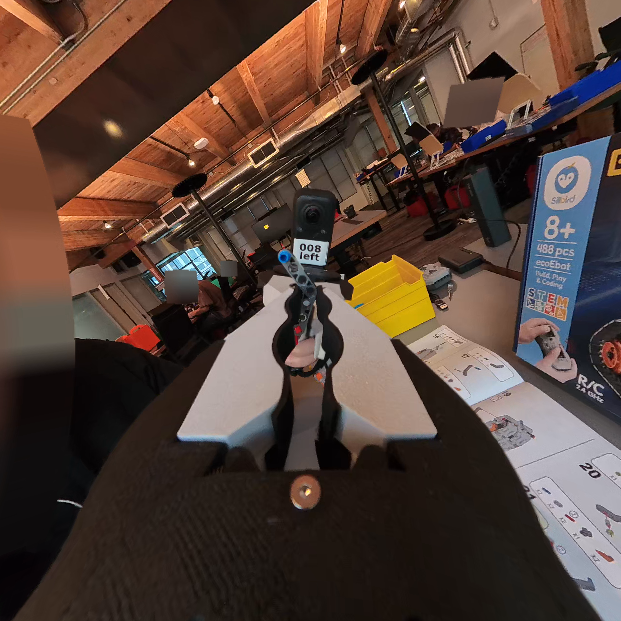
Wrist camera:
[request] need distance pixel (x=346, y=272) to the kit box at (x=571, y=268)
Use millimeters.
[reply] About 1618 mm
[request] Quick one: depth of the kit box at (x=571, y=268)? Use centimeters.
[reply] About 24 cm
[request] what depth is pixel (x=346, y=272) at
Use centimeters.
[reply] About 184 cm
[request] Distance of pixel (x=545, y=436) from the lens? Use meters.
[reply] About 0.25 m
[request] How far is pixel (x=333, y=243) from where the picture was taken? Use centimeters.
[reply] About 172 cm
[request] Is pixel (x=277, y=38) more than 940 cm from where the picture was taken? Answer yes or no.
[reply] No
